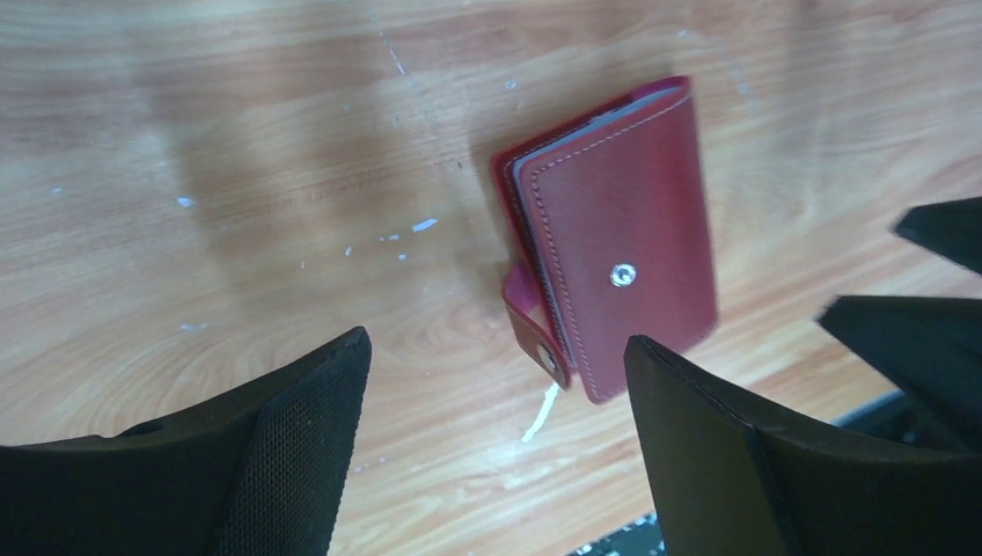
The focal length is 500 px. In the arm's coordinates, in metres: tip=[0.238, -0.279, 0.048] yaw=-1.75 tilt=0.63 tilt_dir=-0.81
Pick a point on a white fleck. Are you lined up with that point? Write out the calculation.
White fleck: pixel (536, 425)
Going straight down, the gripper lands at: (454, 293)
Error right in the image ~ 0.039 m
Error up in the image ~ -0.073 m
Image right, in the arm's axes = (cos(yaw), sin(yaw)) = (cos(-1.75), sin(-1.75)) = (-0.178, -0.984)
Image up, in the arm's axes = (-sin(yaw), cos(yaw)) = (0.984, -0.178)
Move = error right * image right + error up * image up = 0.039 * (-0.178, -0.984) + (-0.073) * (0.984, -0.178) = (-0.079, -0.025) m
Target = tip + move = (0.238, -0.279) + (-0.079, -0.025) = (0.159, -0.304) m
Distance to move = sqrt((-0.079)**2 + (-0.025)**2) = 0.083 m
Lined up (within 0.02 m)? 0.083 >= 0.02, so no
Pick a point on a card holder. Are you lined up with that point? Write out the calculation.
Card holder: pixel (608, 283)
Going straight down, the gripper lands at: (454, 293)
Error right in the image ~ 0.049 m
Error up in the image ~ 0.007 m
Image right, in the arm's axes = (cos(yaw), sin(yaw)) = (cos(-1.75), sin(-1.75)) = (-0.178, -0.984)
Image up, in the arm's axes = (-sin(yaw), cos(yaw)) = (0.984, -0.178)
Move = error right * image right + error up * image up = 0.049 * (-0.178, -0.984) + 0.007 * (0.984, -0.178) = (-0.002, -0.049) m
Target = tip + move = (0.238, -0.279) + (-0.002, -0.049) = (0.236, -0.328) m
Distance to move = sqrt((-0.002)**2 + (-0.049)**2) = 0.049 m
Lined up (within 0.02 m)? 0.049 >= 0.02, so no
